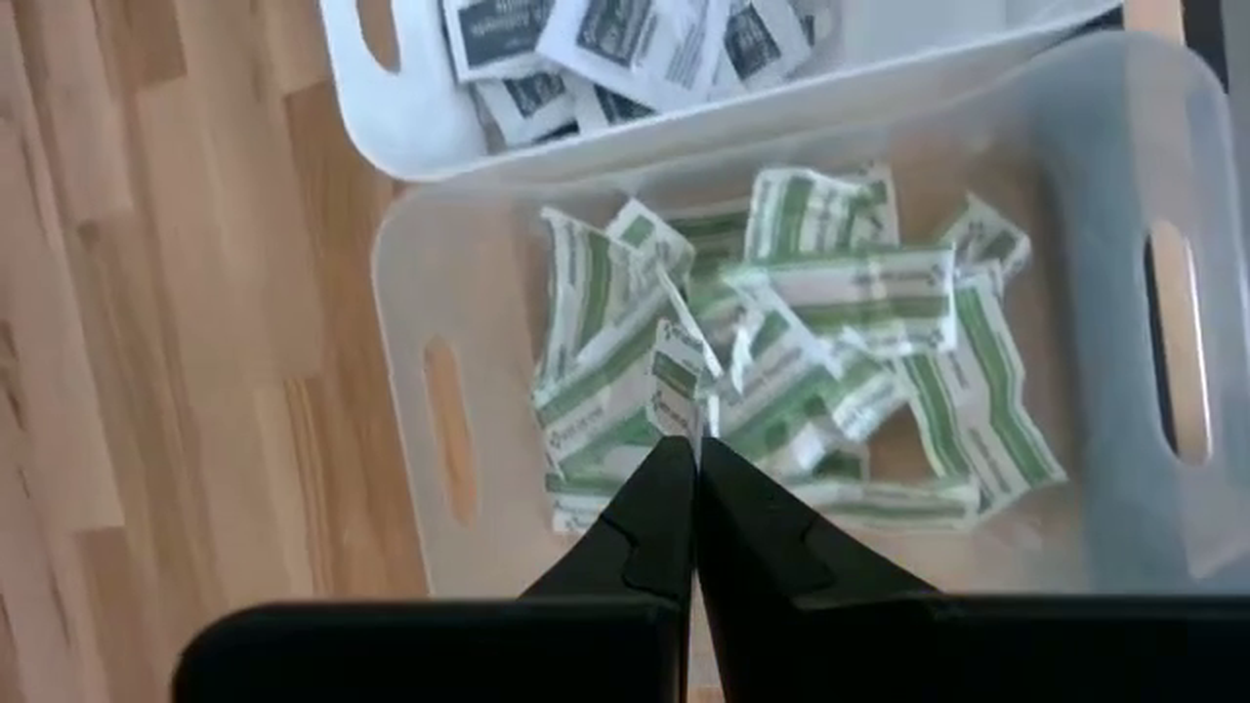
In image terms, the vertical direction the green-and-white strip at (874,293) must move to reach the green-striped packet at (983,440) is down.
For the green-and-white strip to be centred across the width of the image, it must move to the left.
